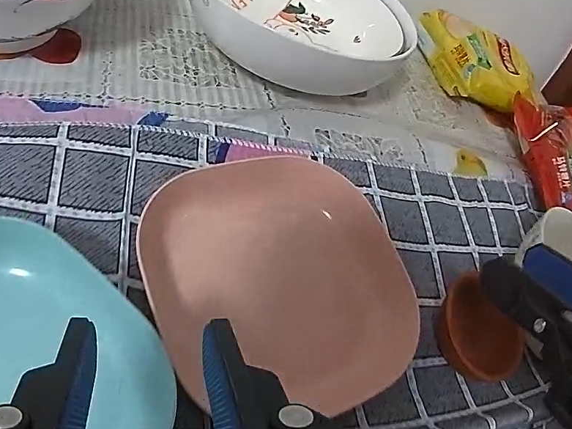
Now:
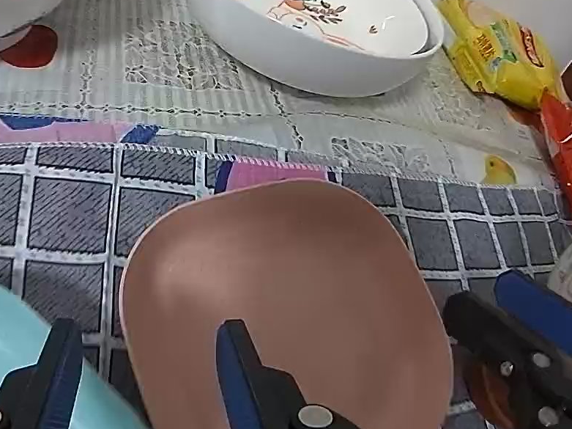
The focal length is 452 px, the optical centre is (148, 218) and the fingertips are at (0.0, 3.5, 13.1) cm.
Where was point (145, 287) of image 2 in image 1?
[156, 241]
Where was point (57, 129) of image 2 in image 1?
[84, 112]
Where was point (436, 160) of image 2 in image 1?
[410, 151]
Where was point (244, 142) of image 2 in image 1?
[240, 129]
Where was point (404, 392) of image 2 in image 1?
[376, 343]
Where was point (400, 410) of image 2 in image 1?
[373, 356]
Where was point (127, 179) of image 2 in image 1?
[142, 153]
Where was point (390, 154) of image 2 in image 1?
[367, 144]
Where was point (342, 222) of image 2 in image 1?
[323, 197]
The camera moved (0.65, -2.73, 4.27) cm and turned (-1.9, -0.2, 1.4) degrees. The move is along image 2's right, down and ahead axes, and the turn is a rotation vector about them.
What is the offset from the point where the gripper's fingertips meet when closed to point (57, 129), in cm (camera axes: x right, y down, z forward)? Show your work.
Same point in image 1: (84, 112)
Lens distortion: small
Without the rotation = (84, 112) rotated by (1.9, 0.2, -1.4) degrees = (82, 98)
Disparity in y = 98 - 129 = -31 px
Pixels from centre = 98 - 218 = -120 px
Depth = (focal length · move down - pixels from centre · move ahead) / disparity = (452 · (-2.73) - (-120) · 4.27) / (-31) = (-1233.96 - (-512.4)) / (-31) = -721.56 / (-31) = 23.3 cm
Right of the camera ≈ -4.8 cm
Down from the camera ≈ -4.7 cm
From the fingertips = (right, down, depth) - fingertips = (-4.8, -4.7, 23.3) - (0.0, 3.5, 13.1) = (-4.8, -8.2, 10.2) cm
Is that point where the fingertips would close? no
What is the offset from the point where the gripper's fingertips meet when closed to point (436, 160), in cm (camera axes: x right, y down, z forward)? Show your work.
Same point in image 1: (410, 151)
Lens distortion: too large to triangulate
Depth ≈ 26.1 cm
Right of the camera ≈ 19.7 cm
Down from the camera ≈ -3.9 cm
From the fingertips = (right, down, depth) - fingertips = (19.7, -3.9, 26.1) - (0.0, 3.5, 13.1) = (19.7, -7.4, 13.0) cm
Is that point where the fingertips would close? no
